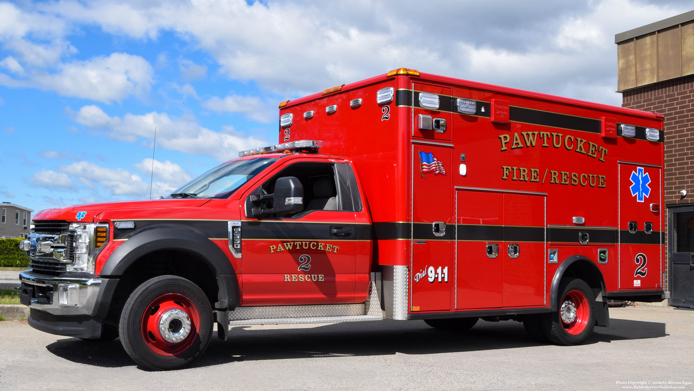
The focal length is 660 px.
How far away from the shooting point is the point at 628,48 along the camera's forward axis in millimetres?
16078

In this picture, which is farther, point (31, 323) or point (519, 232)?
point (519, 232)

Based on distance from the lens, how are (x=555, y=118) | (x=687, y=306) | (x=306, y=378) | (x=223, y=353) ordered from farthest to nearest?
(x=687, y=306)
(x=555, y=118)
(x=223, y=353)
(x=306, y=378)

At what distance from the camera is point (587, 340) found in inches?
379

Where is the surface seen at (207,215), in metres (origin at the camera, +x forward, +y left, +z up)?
(6.62, 1.40, -0.20)

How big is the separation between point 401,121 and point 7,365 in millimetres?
4751

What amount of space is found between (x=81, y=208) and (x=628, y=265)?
7.36 metres

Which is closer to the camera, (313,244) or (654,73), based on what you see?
(313,244)

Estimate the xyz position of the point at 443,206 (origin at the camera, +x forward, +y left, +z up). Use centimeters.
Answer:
(773, -113, -13)

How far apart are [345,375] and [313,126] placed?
3701 millimetres

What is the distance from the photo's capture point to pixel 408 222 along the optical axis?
7.38 meters

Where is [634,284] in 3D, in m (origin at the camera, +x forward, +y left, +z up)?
(9.55, -4.17, -1.28)

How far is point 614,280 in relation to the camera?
9.34 m

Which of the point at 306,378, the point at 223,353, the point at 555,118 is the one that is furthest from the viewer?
the point at 555,118

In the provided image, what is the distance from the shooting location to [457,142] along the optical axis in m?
7.92

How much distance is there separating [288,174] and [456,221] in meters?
2.06

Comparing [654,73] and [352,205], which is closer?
[352,205]

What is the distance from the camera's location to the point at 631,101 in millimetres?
16031

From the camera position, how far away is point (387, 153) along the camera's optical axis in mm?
7543

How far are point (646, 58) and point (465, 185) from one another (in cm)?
996

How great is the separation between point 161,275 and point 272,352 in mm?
1895

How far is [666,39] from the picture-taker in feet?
49.4

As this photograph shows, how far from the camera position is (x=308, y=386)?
5.88 meters
